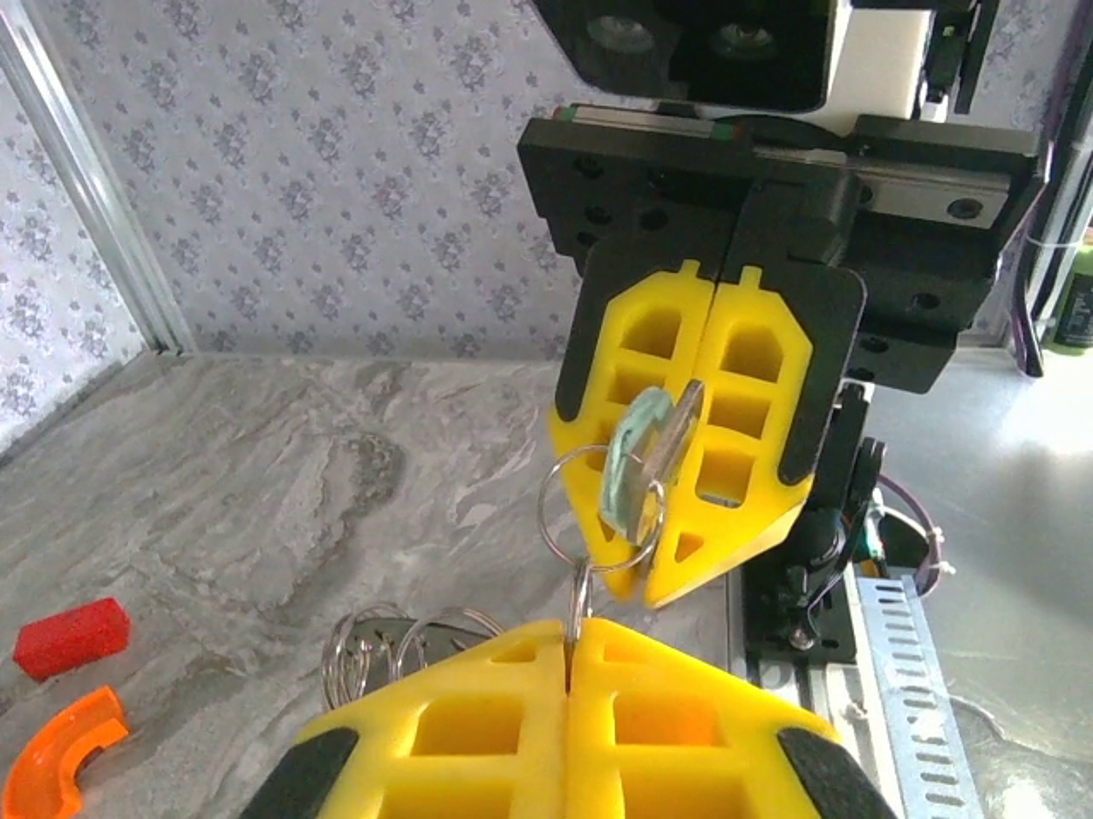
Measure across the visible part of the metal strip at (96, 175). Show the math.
Real span ≈ 5.5 cm
Opposite edges: (68, 190), (112, 168)
Span in the image = √((112 − 68)² + (190 − 168)²) = 49 px
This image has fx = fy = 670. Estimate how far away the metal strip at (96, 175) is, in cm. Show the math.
Distance = focal length × real span ÷ span in the image = 670 × 5.5 ÷ 49 = 75.2 cm
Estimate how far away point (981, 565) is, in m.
0.477
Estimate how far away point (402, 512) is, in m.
0.572
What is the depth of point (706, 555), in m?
0.124
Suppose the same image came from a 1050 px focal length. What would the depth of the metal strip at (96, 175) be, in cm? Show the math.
Distance = focal length × real span ÷ span in the image = 1050 × 5.5 ÷ 49 = 117.9 cm
